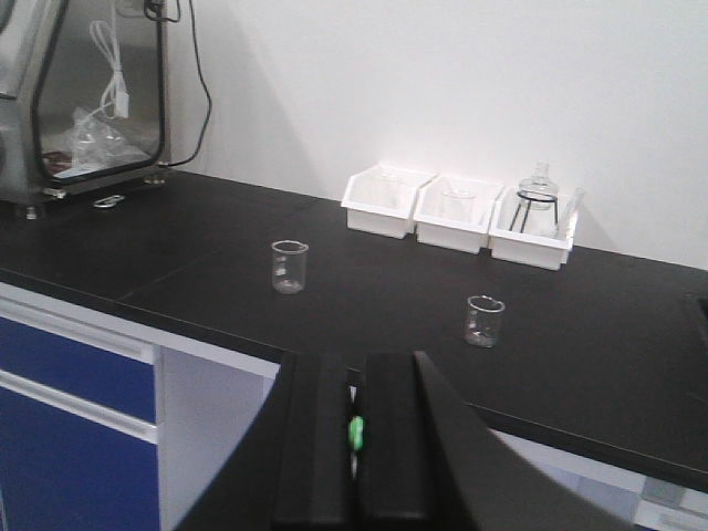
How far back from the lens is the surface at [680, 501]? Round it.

roughly 60 centimetres

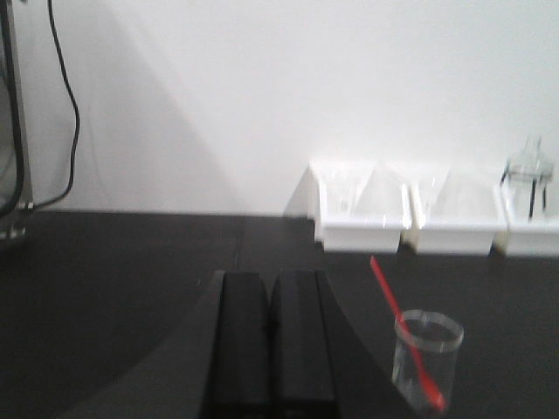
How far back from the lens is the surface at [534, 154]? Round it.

roughly 78 centimetres

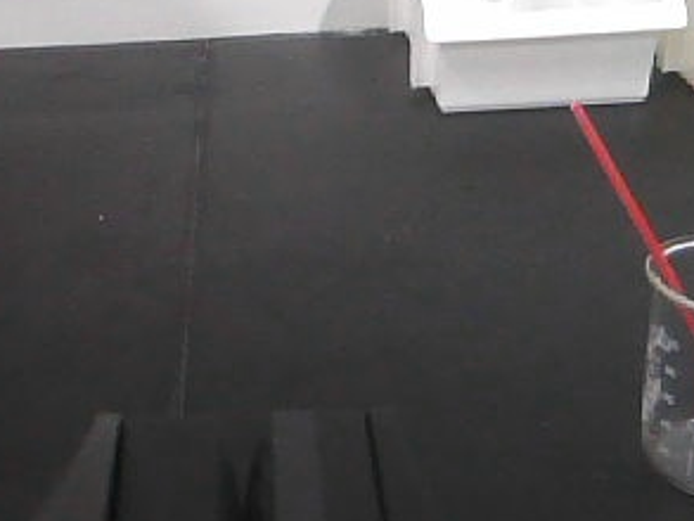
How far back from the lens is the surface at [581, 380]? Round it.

roughly 46 centimetres

